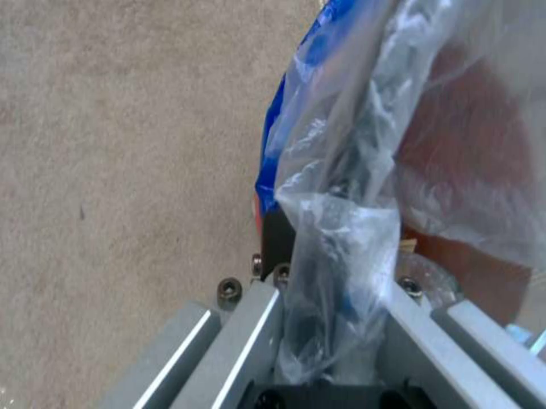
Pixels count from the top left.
At what distance from the camera does pixel (255, 321) appear?
A) 123 millimeters
B) 81 millimeters
Answer: B
Depth-wise, pixel (53, 66) or pixel (231, 366): which comes first?
A) pixel (231, 366)
B) pixel (53, 66)
Answer: A
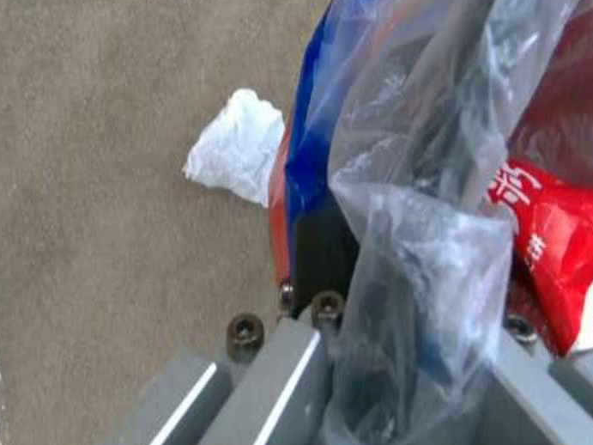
At what distance from the camera does pixel (199, 135) appear?
A) 202 millimeters
B) 436 millimeters
C) 94 millimeters
Answer: B
Depth-wise, pixel (562, 276) or pixel (100, 263): which comes first?
A) pixel (100, 263)
B) pixel (562, 276)
Answer: B
